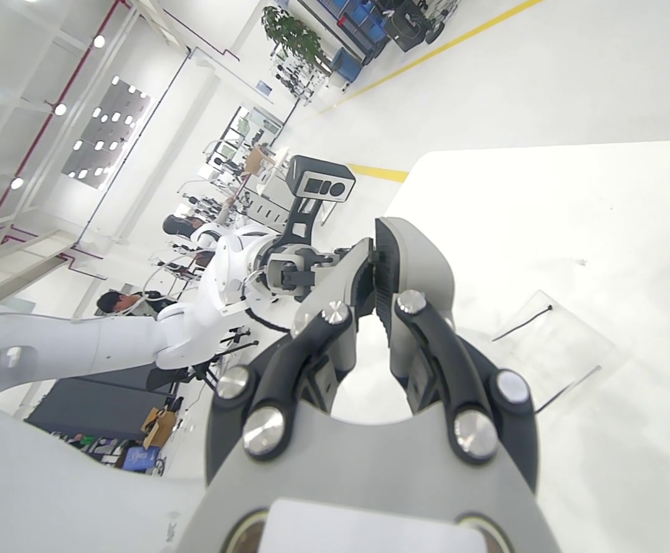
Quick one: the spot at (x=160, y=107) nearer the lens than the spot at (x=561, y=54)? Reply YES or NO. NO
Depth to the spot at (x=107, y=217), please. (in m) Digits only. 6.37
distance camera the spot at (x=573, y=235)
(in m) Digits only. 0.33
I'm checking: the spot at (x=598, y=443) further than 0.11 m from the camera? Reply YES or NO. YES
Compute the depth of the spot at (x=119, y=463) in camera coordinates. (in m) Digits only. 4.13
